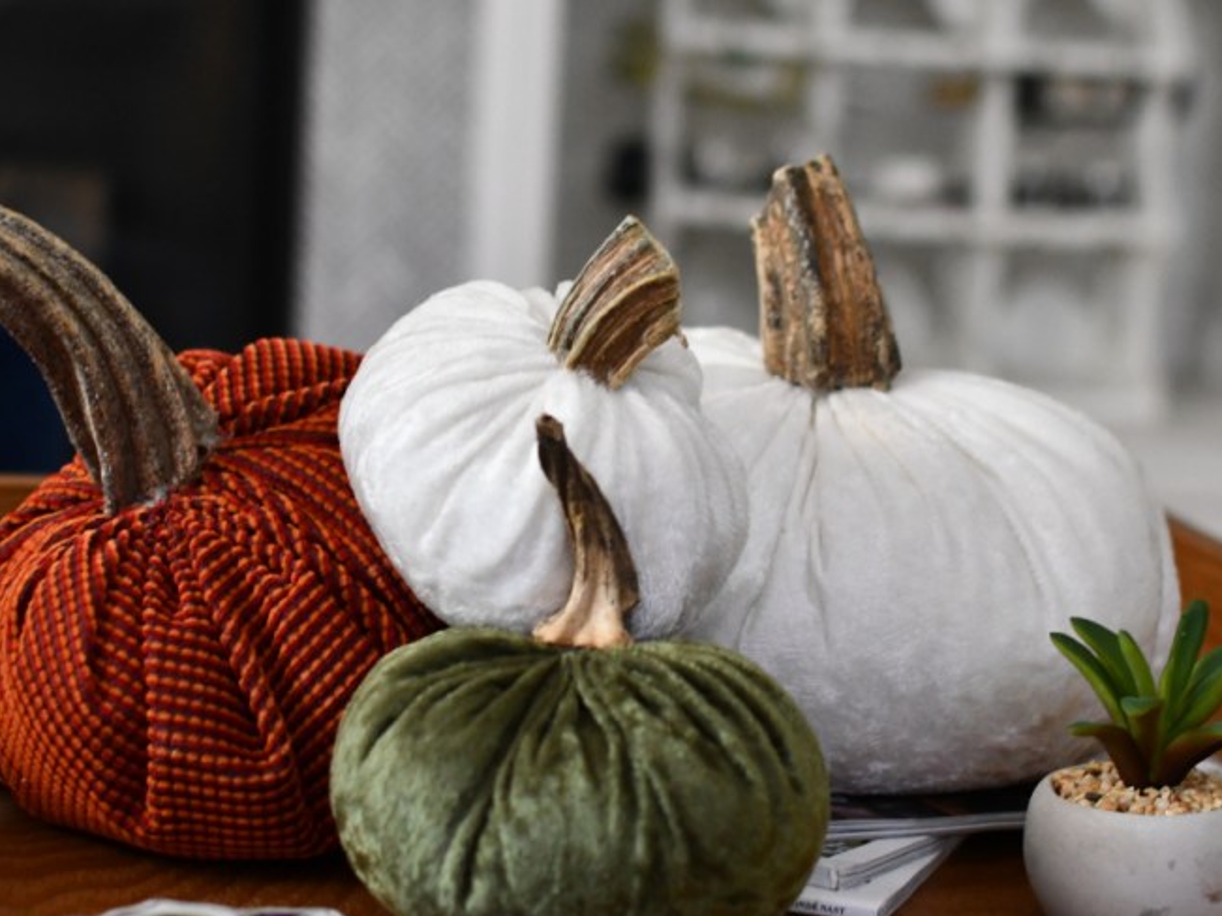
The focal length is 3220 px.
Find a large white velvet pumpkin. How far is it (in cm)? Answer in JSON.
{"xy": [920, 541], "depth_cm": 84.8}
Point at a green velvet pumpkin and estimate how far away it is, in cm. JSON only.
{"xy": [579, 802], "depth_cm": 71.4}
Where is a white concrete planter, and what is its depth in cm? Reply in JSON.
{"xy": [1144, 873], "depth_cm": 76.3}
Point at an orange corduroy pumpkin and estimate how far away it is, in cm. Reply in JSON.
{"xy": [147, 549], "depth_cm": 82.2}
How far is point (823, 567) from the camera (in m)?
0.845
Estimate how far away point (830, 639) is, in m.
0.842
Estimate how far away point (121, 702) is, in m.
0.808
